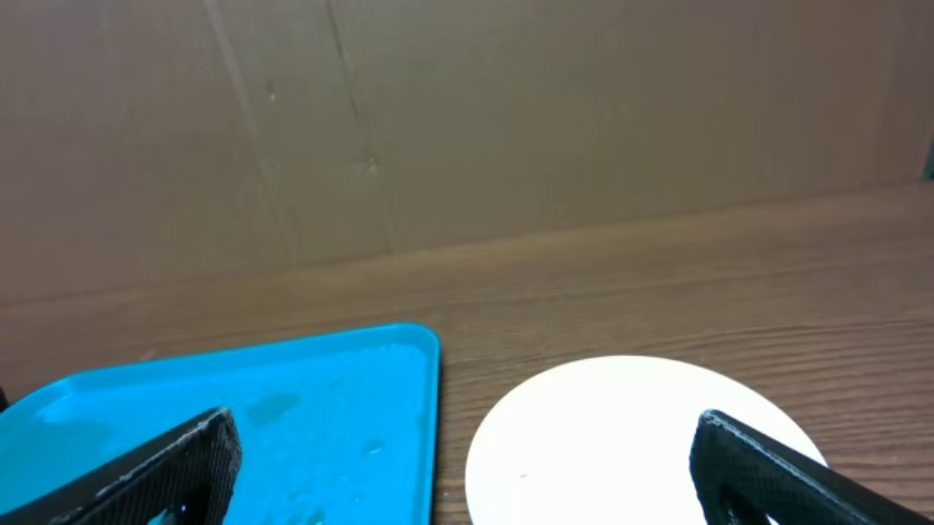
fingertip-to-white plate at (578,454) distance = 22.6 cm
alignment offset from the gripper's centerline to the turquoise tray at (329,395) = left: 11.2 cm, down: 19.3 cm
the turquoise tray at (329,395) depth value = 39.1 cm
